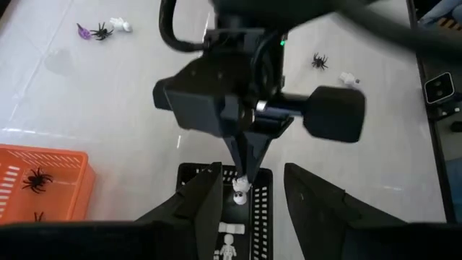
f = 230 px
Determine how far the end effector tips are from the black spider at (35, 179).
A: 15.5 cm
B: 31.8 cm
B: 31.8 cm
